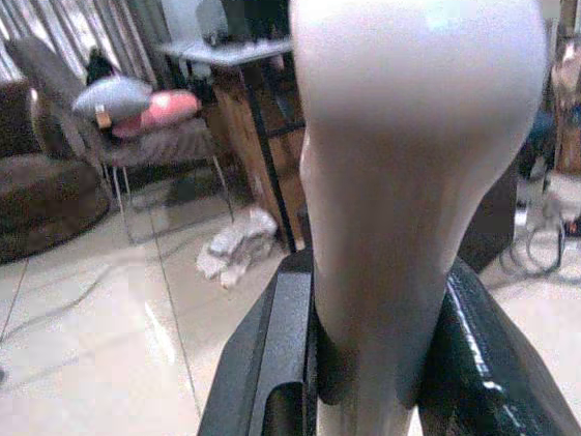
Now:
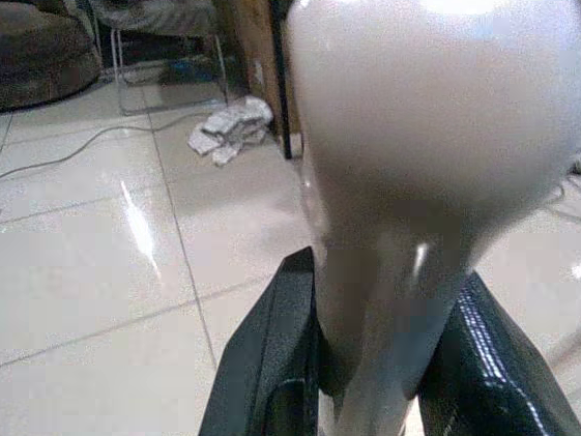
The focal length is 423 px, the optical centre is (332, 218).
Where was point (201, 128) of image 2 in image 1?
[207, 249]
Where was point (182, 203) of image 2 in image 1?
[191, 336]
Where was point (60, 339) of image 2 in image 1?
out of view
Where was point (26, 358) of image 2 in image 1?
out of view
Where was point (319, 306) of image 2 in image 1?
on the gripper
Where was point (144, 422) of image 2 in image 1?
out of view
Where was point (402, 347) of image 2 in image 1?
on the gripper
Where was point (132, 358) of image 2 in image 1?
out of view
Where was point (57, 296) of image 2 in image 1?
out of view
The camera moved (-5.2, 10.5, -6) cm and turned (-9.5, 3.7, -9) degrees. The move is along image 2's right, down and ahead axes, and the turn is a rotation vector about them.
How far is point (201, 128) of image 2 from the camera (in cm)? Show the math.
In image 1: (207, 249)
Lens distortion: small
Without the rotation = (207, 249) rotated by (9.5, -3.7, 9) degrees = (178, 156)
Disparity in y = 156 − 128 = 28 px
Pixels from centre = 156 − 218 = -62 px
Depth = (focal length × move down − pixels from centre × move ahead) ÷ disparity = (423 × 10.5 − (-62) × (-6)) ÷ 28 = (4441.5 − 372) ÷ 28 = 4069.5 ÷ 28 = 145.3 cm
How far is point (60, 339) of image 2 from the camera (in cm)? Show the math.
In image 1: out of view, so can't triangulate
Estimated depth ≈ 85.1 cm
